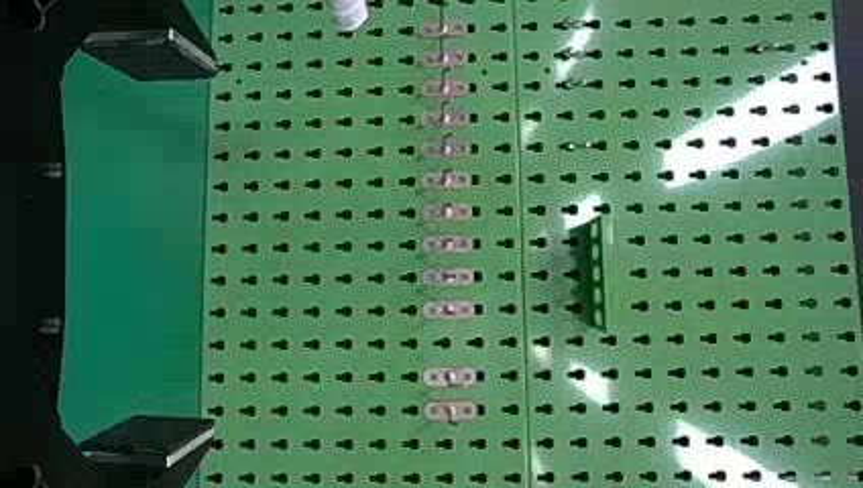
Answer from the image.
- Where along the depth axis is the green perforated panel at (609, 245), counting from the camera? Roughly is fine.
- 60 cm
